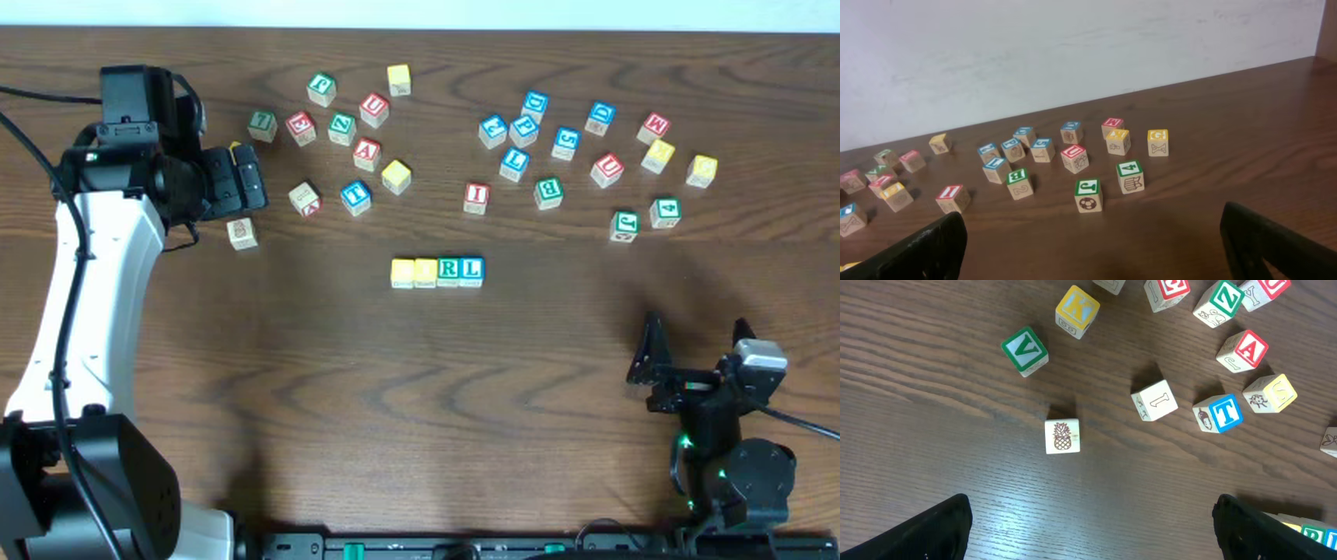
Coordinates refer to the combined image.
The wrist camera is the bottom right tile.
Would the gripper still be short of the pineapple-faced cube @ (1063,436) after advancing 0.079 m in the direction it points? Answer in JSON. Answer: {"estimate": true}
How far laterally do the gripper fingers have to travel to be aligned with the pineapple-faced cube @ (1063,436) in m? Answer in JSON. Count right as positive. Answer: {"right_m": -0.023}
